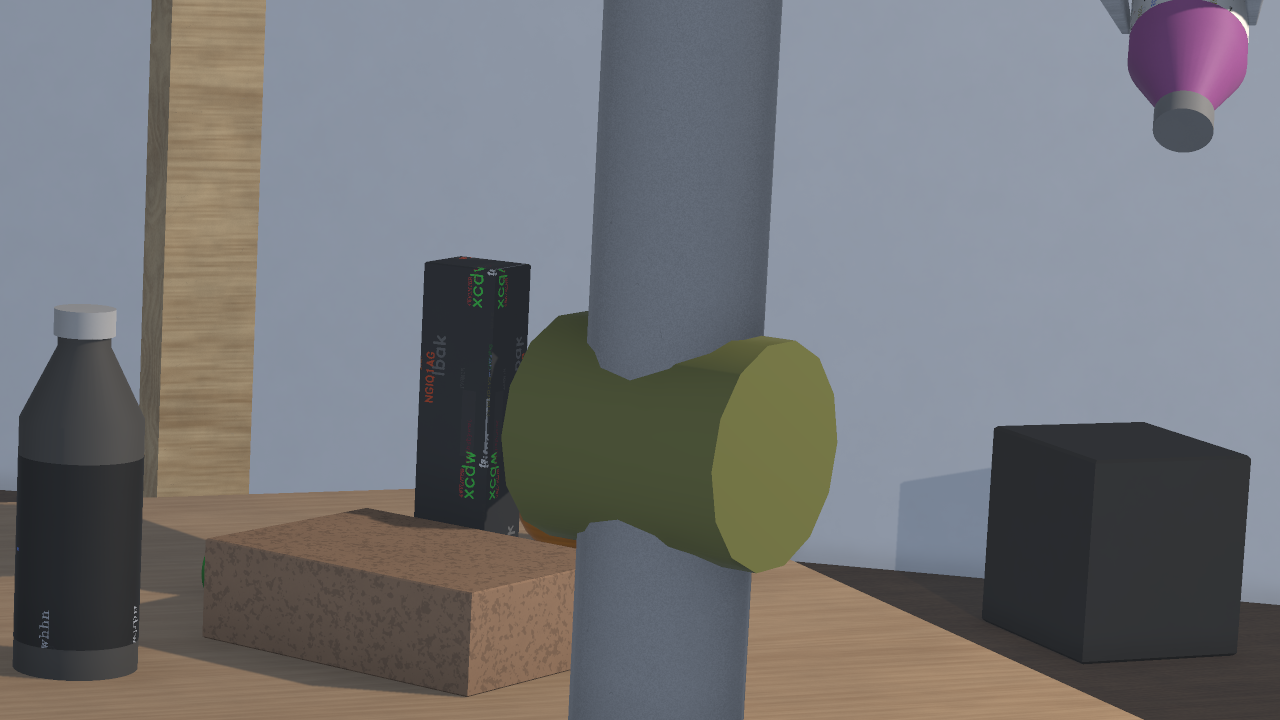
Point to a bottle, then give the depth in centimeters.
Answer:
(1187, 64), 191.7 centimeters

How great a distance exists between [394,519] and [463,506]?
39 millimetres

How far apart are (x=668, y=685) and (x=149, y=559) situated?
0.631m

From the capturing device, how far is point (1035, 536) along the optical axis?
5.105 m

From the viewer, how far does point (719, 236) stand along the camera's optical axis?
156.3 centimetres

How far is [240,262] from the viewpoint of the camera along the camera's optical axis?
3.985m

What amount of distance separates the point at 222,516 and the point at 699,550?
763 millimetres

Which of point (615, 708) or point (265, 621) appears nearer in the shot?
point (615, 708)

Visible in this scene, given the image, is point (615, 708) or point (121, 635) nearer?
point (615, 708)

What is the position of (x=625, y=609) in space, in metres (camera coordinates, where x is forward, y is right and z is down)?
(1.587, -0.006, 0.103)

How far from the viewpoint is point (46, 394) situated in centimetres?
185.3

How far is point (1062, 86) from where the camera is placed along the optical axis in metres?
5.407

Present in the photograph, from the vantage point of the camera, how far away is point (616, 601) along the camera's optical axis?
5.210ft

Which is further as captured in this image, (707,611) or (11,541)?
(11,541)

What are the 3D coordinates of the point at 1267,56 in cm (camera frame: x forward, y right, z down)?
(534.3, 87.0, -42.1)

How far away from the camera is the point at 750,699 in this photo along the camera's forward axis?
1.893m

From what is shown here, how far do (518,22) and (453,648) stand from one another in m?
3.739

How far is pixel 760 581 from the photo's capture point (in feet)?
7.133
